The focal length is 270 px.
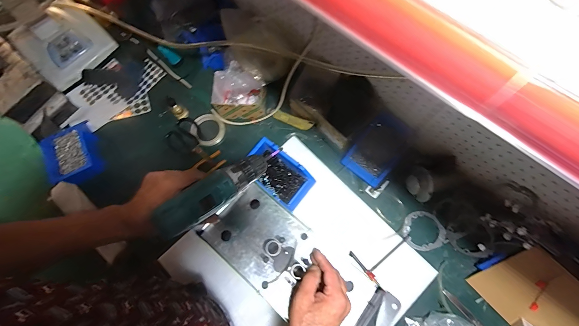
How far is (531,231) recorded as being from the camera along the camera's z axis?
0.629 m

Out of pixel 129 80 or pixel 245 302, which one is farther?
pixel 129 80

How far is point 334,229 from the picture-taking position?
2.402ft

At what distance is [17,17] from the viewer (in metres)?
0.702

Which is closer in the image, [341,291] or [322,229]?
[341,291]

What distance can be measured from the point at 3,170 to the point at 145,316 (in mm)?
1800

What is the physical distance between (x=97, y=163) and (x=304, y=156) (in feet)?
1.913

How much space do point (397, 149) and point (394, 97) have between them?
16.5 cm

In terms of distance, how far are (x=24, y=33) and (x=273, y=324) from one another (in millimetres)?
1100

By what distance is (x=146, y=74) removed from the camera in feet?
2.834

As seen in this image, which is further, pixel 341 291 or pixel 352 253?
pixel 352 253

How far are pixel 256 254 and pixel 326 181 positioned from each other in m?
0.344

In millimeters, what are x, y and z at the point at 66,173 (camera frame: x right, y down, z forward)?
(-595, 29, 719)

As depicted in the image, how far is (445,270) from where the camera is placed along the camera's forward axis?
2.261 ft

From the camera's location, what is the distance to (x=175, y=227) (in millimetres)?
359

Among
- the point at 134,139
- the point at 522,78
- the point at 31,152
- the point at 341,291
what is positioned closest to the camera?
the point at 522,78

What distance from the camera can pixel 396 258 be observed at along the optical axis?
2.282 ft

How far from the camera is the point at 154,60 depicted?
0.889m

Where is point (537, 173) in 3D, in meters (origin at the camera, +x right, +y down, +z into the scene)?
(0.517, 0.022, 0.561)

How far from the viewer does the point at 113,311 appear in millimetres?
281

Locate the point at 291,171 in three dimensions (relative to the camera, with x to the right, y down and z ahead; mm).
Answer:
(6, 25, 759)

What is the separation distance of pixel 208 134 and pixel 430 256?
703 millimetres

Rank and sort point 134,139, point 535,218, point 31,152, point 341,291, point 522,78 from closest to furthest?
1. point 522,78
2. point 341,291
3. point 535,218
4. point 134,139
5. point 31,152
